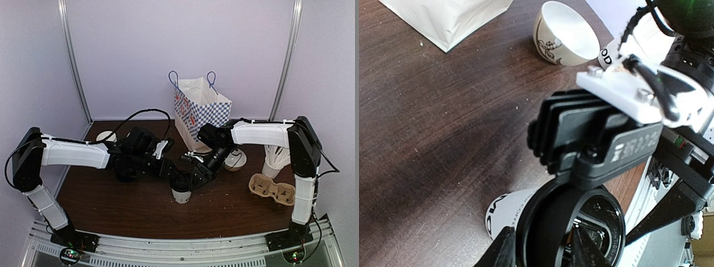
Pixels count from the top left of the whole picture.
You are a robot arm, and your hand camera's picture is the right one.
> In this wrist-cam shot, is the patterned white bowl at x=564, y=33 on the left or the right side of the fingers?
right
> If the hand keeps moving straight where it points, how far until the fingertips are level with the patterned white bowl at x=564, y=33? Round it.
29 centimeters
